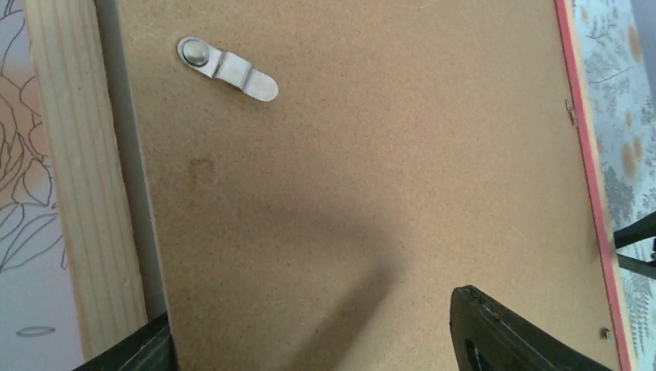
In camera coordinates, the small metal turn clip has a depth of 0.109 m.
The length of the small metal turn clip is about 0.034 m.
